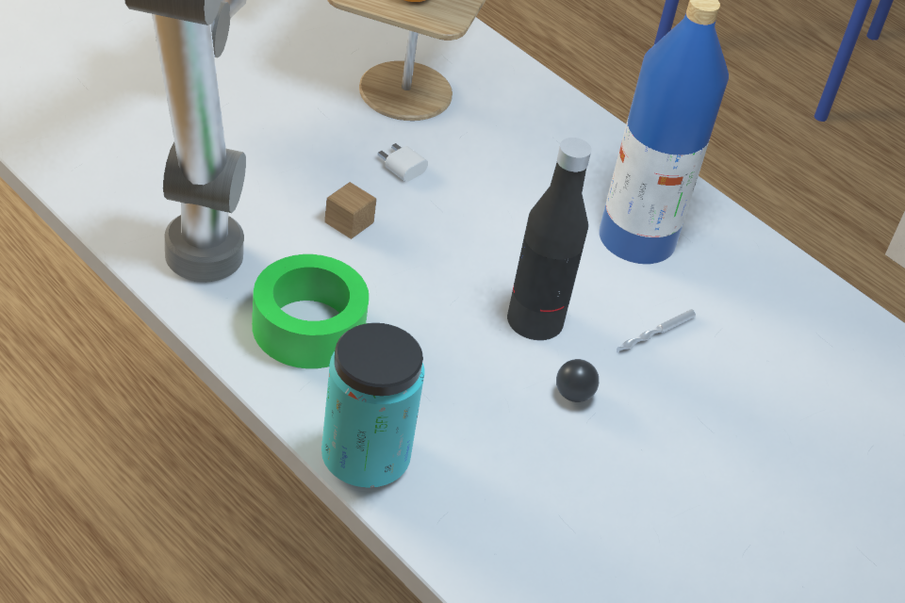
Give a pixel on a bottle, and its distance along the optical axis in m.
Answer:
[551, 248], 1.434 m

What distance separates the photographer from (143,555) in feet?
7.06

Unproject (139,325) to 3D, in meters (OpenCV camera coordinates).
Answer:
(-0.523, 0.040, 2.473)

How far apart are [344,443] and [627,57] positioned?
2.06m

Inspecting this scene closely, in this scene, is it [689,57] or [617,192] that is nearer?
[689,57]

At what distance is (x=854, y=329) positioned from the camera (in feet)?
5.23

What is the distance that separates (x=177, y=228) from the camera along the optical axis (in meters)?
1.52

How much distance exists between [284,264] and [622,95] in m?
1.75

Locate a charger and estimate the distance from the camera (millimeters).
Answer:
(404, 162), 1668 millimeters

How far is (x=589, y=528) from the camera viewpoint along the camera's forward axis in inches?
53.52

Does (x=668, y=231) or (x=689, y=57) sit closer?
(x=689, y=57)

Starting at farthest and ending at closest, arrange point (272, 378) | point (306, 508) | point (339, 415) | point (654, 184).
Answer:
point (306, 508) → point (654, 184) → point (272, 378) → point (339, 415)

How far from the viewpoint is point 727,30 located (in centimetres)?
333.9

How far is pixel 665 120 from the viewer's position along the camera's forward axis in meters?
1.49

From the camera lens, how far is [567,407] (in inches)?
57.56

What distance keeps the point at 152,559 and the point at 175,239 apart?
2.587ft

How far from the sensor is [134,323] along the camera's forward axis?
97.43 inches

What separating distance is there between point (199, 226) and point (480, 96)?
0.47 meters

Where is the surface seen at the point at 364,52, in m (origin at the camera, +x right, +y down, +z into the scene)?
(-0.110, -0.311, 1.844)
